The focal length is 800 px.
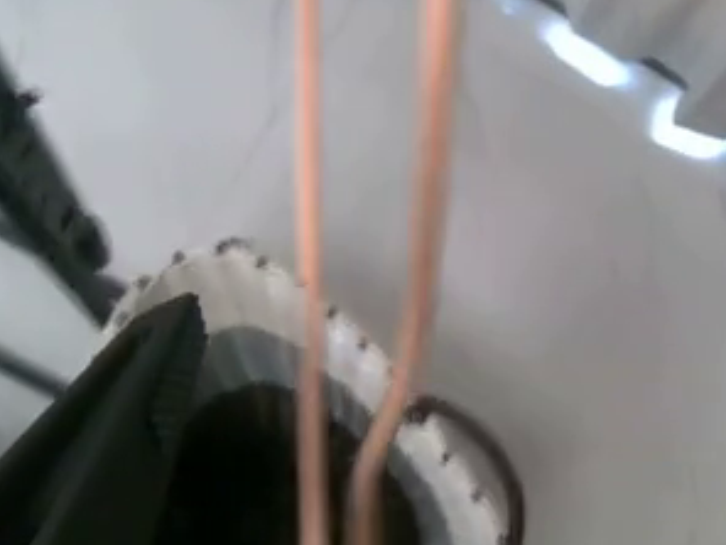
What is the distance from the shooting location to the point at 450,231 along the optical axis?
116.6 cm

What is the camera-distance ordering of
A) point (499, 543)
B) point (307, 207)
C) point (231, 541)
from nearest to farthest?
1. point (499, 543)
2. point (231, 541)
3. point (307, 207)

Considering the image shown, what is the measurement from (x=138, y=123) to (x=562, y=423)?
73.3 cm

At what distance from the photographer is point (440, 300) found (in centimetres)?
113.5

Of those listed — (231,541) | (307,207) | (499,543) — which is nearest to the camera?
(499,543)

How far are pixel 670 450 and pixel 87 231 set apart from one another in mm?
909

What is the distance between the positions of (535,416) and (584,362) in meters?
0.114

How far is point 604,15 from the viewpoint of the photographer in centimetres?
120.6

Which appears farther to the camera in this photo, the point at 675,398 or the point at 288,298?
the point at 675,398

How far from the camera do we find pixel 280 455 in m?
0.984

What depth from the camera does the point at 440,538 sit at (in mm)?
787

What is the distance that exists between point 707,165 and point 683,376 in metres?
0.357

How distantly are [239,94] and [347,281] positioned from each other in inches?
12.29

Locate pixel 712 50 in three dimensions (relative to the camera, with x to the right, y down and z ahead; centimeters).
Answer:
(51.5, -32.7, 114.3)

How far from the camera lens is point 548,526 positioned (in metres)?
1.075

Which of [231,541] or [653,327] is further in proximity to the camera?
[653,327]

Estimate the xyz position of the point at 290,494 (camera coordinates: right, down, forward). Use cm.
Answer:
(-9.0, 28.0, 98.7)

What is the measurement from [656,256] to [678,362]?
16.9 cm

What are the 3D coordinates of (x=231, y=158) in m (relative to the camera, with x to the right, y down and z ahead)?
(-0.181, -0.158, 1.149)

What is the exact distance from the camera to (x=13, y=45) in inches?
45.22

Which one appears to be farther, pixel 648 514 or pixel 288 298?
pixel 648 514

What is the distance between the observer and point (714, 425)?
115.0 cm

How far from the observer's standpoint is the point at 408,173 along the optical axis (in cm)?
118.1
